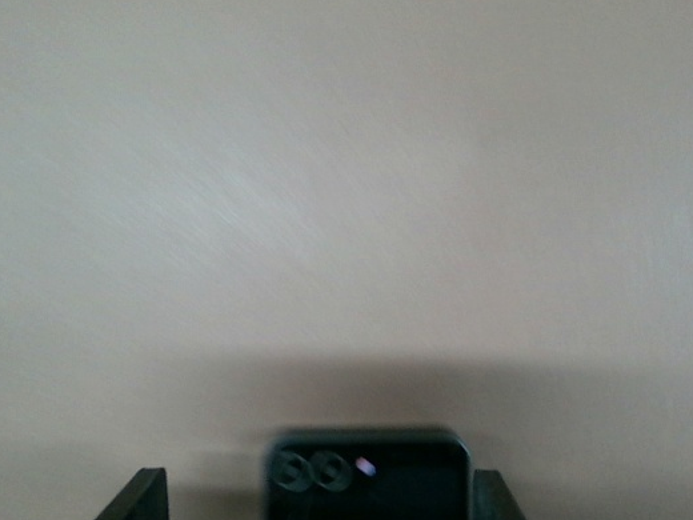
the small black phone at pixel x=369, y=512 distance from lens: 17 centimetres
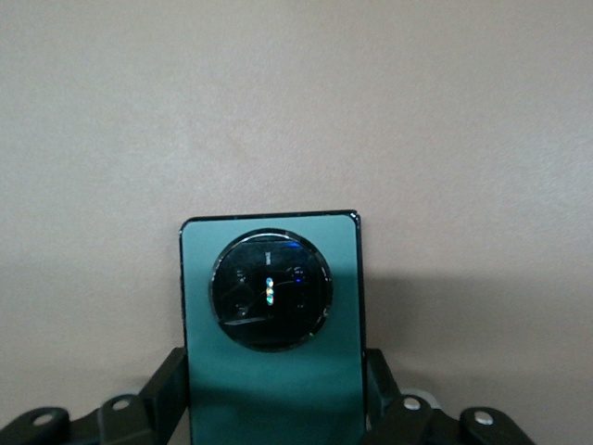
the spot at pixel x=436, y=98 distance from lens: 15 centimetres
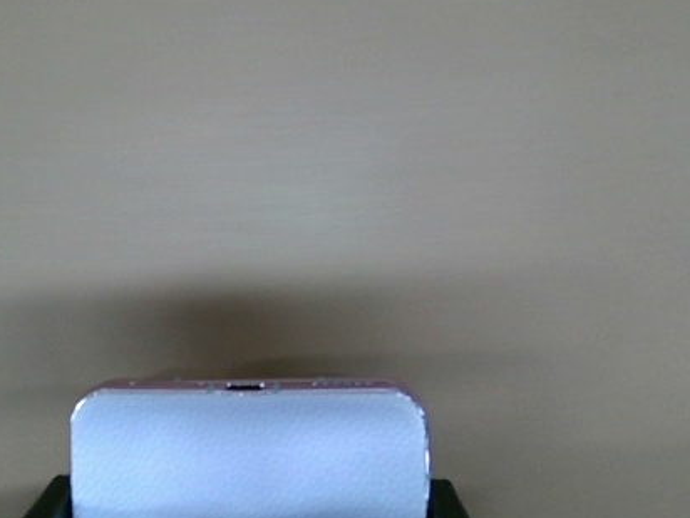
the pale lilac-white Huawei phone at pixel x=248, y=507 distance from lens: 12 centimetres
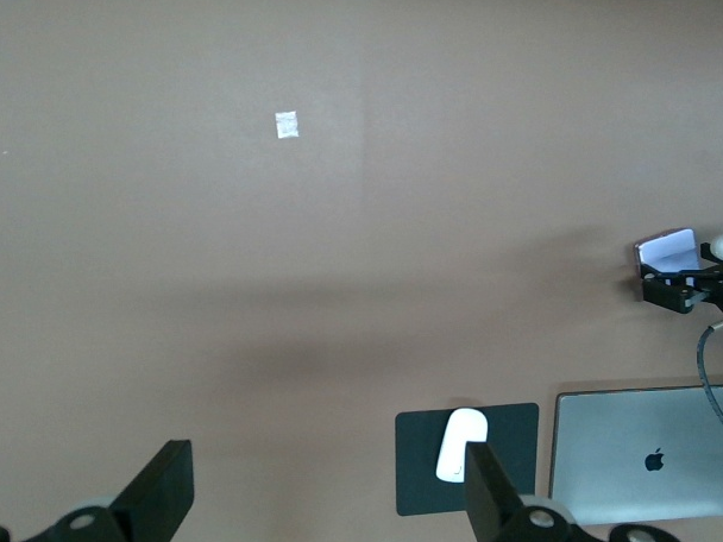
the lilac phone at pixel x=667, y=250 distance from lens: 62 centimetres
